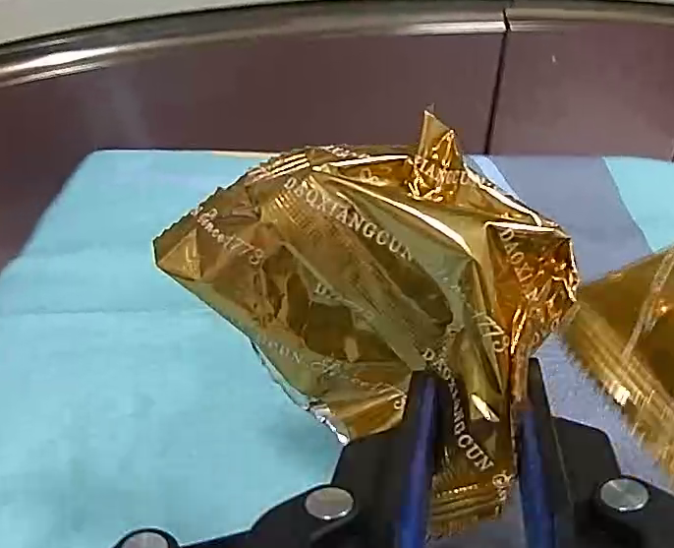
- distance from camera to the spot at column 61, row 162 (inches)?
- I'd estimate 20.1 in.
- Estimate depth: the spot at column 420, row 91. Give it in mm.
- Somewhere near 588 mm.
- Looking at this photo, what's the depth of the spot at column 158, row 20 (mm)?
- Maybe 471 mm.
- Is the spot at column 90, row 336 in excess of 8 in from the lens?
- yes
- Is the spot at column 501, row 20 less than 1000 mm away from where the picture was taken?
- yes
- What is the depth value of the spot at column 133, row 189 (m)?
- I'd say 0.346 m.
